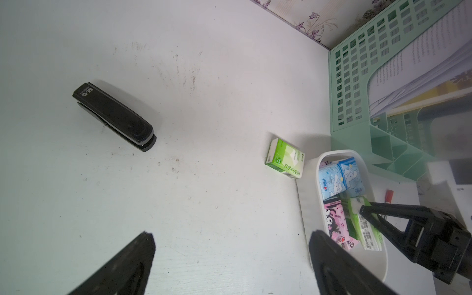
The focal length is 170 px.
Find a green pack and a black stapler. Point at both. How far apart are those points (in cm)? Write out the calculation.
Green pack: at (286, 159), depth ≈ 32.4 cm
Black stapler: at (113, 114), depth ≈ 21.1 cm
Gap across the image ≈ 26.3 cm
Depth gap = 32.4 - 21.1 = 11.3 cm
Straight-line distance = √(gap across the image² + depth gap²) = √(26.3² + 11.3²) = 28.6 cm
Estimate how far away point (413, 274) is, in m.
0.474
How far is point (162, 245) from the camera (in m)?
0.237
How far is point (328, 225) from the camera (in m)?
0.298
